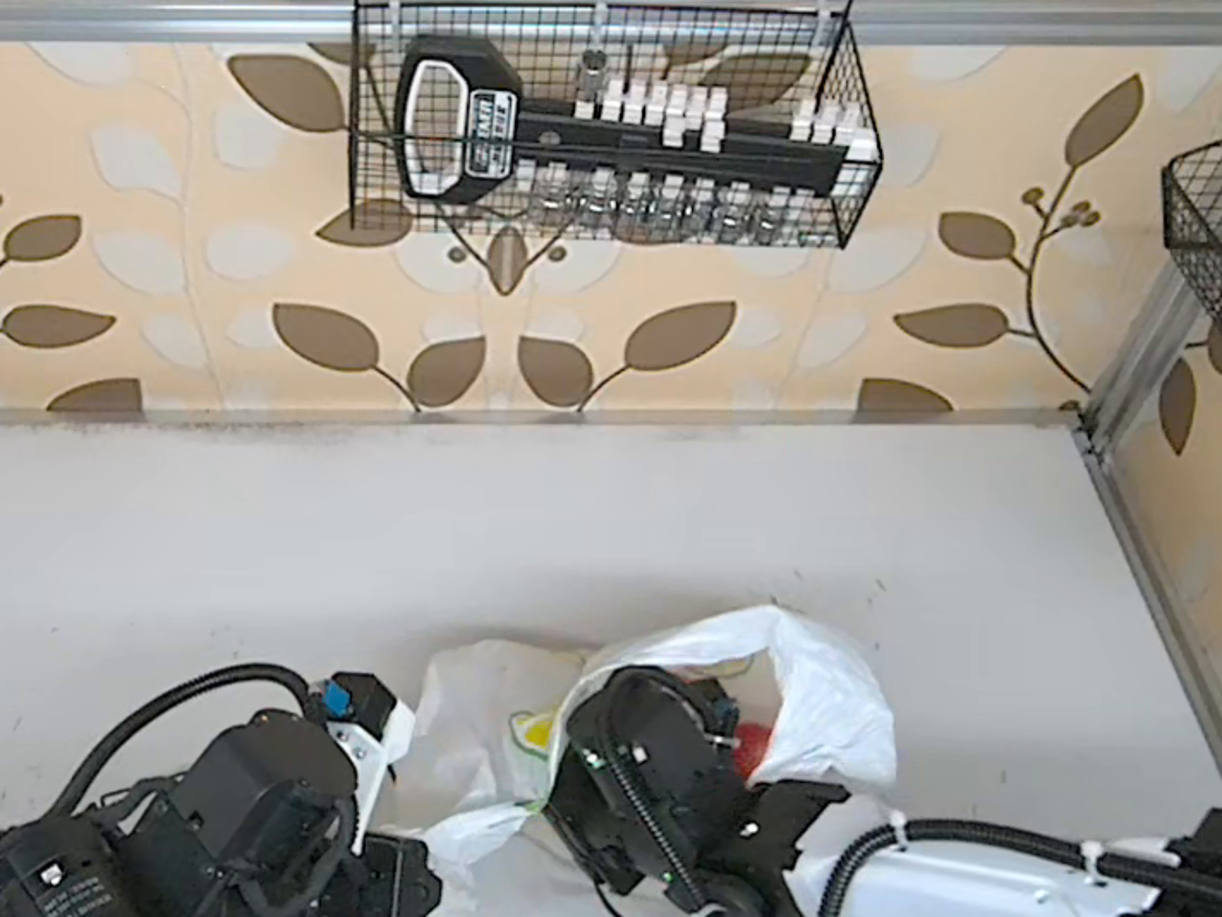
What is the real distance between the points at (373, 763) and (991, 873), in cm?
29.5
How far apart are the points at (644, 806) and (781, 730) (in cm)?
11.1
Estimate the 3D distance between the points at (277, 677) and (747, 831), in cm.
26.3
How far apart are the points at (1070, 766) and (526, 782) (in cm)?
49.4
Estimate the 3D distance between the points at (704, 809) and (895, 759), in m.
0.12
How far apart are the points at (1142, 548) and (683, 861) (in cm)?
75.8
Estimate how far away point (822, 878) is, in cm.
61.2
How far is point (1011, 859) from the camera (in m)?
0.55
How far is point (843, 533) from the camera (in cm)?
118.4
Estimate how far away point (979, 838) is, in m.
0.57
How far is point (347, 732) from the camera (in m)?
0.65
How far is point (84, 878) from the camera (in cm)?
50.6
